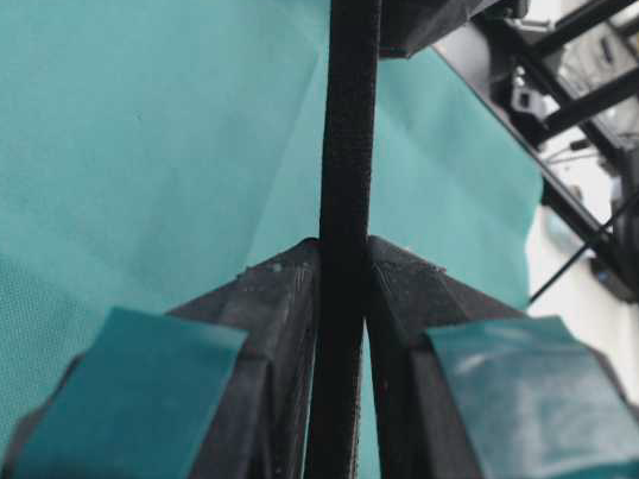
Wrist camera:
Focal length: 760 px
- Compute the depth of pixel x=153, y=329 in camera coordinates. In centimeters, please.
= 8
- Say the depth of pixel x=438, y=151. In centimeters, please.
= 51
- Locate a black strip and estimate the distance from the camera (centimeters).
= x=345, y=188, 15cm
